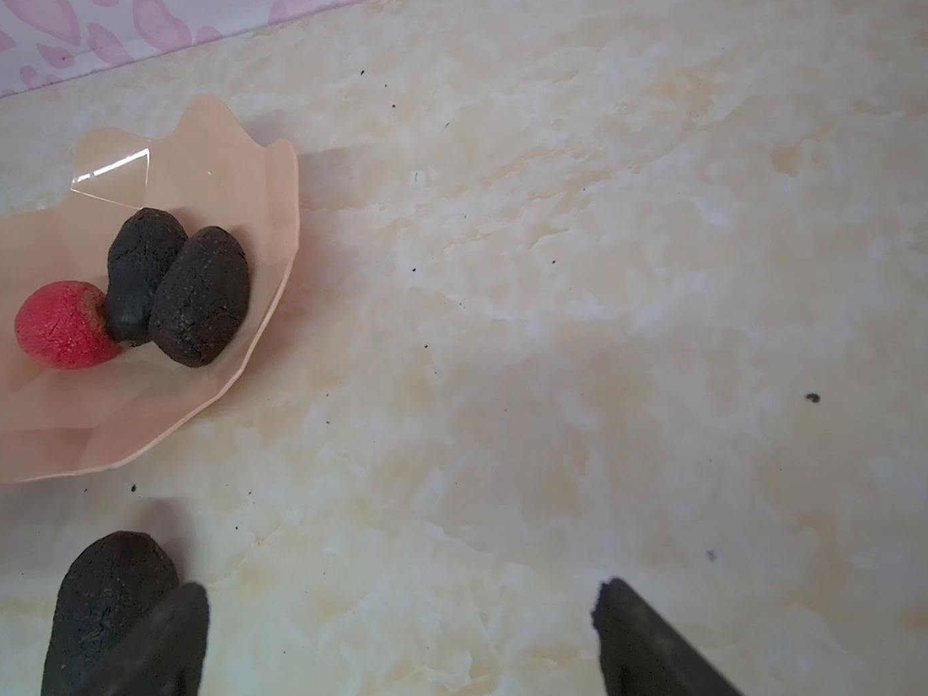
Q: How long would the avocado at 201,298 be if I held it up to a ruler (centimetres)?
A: Around 7.9 cm
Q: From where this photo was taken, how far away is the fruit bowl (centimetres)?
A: Around 28.4 cm
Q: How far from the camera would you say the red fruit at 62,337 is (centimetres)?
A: Around 28.0 cm
